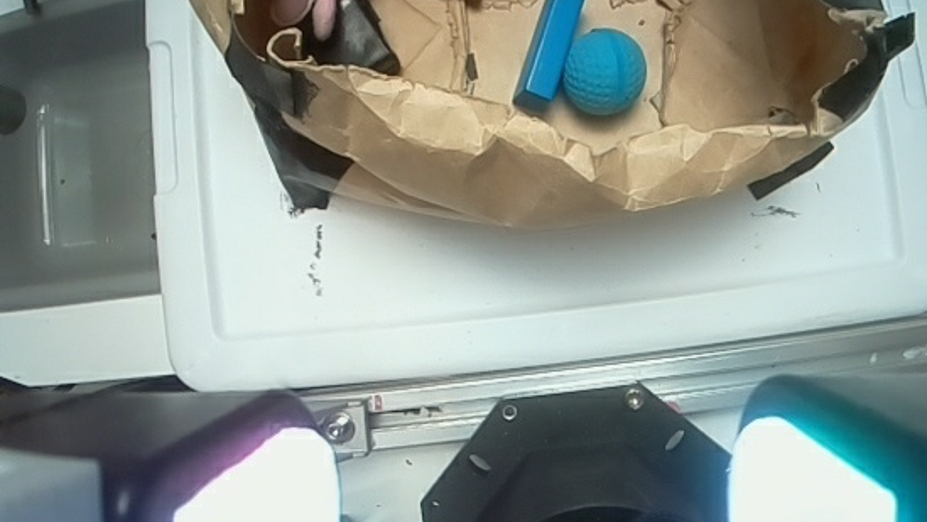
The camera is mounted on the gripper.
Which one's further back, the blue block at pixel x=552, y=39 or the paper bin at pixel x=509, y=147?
The blue block
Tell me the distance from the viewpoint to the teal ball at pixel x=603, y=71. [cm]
25.5 cm
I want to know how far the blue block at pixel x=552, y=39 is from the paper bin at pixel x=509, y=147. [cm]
11.6 cm
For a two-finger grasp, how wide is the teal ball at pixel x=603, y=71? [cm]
3.9 cm
